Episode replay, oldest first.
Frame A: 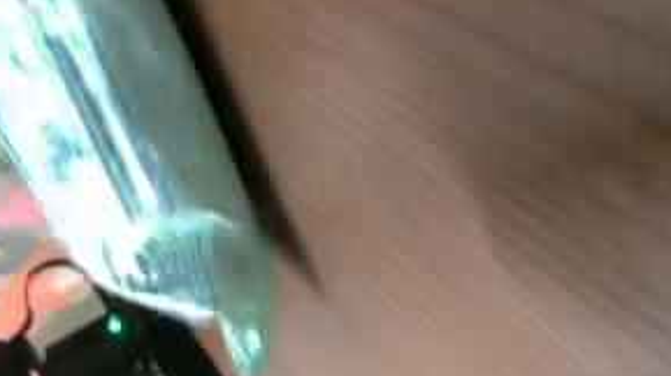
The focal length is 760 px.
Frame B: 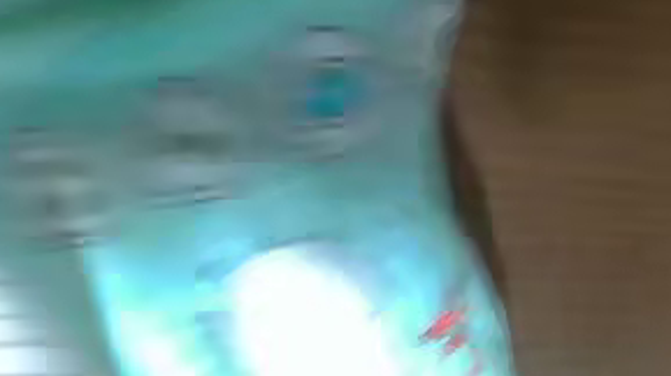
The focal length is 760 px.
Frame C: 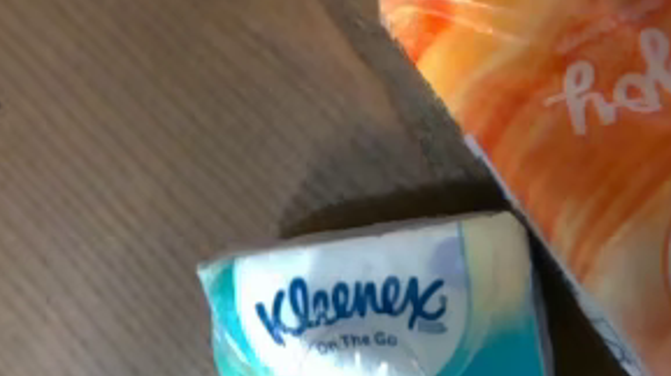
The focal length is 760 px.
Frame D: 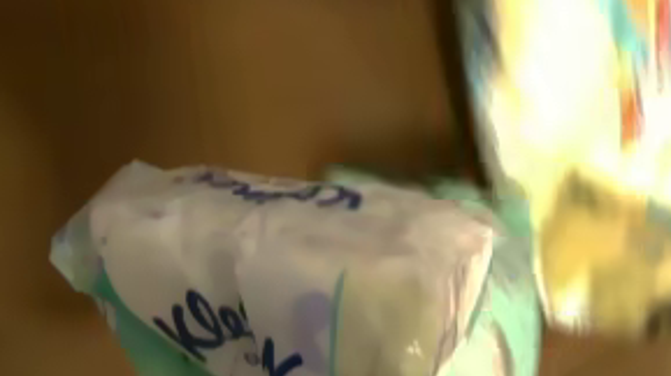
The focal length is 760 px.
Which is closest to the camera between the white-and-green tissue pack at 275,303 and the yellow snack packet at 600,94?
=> The white-and-green tissue pack
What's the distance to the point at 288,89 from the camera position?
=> 19.2 centimetres
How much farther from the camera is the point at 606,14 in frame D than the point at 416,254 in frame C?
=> 11.8 centimetres
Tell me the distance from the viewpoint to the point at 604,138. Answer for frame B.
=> 15.5 centimetres
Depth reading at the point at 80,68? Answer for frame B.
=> 8.7 centimetres
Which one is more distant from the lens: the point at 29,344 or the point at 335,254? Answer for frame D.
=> The point at 29,344
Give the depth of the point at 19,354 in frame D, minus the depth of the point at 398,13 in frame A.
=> 6.3 centimetres
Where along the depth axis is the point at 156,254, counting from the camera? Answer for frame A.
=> 14.6 centimetres
